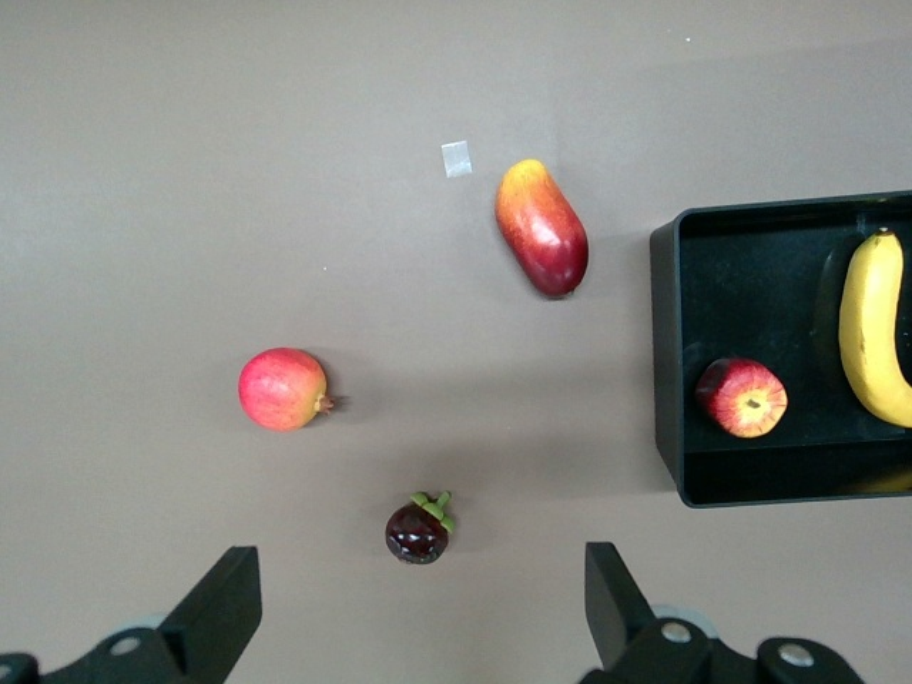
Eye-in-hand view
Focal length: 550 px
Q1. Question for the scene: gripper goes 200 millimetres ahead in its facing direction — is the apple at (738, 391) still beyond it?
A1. yep

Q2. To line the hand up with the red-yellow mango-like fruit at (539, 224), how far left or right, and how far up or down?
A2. 76 millimetres right and 139 millimetres up

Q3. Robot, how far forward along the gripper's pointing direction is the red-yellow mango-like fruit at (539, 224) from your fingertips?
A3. 313 millimetres

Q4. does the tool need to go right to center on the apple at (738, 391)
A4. yep

